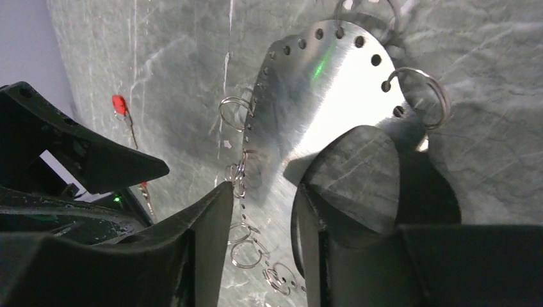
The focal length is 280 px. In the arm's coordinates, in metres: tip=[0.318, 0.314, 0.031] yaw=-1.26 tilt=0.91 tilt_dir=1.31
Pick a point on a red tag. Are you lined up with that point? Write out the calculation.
Red tag: at (119, 103)
Where the gripper would land if lowered straight down: (284, 178)
Error right in the picture ≈ -0.279 m
Error up in the picture ≈ -0.007 m (measured parallel to the ground, though from here the point appears above the landing spot)
Picture right, in the arm's axes = (cos(yaw), sin(yaw)) = (cos(-1.26), sin(-1.26)) = (0.306, -0.952)
Picture up, in the arm's axes = (-sin(yaw), cos(yaw)) = (0.952, 0.306)
Move = error right × picture right + error up × picture up = -0.279 × (0.306, -0.952) + (-0.007) × (0.952, 0.306) = (-0.092, 0.263) m
New position = tip + move = (0.318, 0.314) + (-0.092, 0.263) = (0.226, 0.577) m
Length of the move = √((-0.092)² + 0.263²) = 0.279 m
Lined up (within 0.02 m)? 0.279 ≥ 0.02, so no
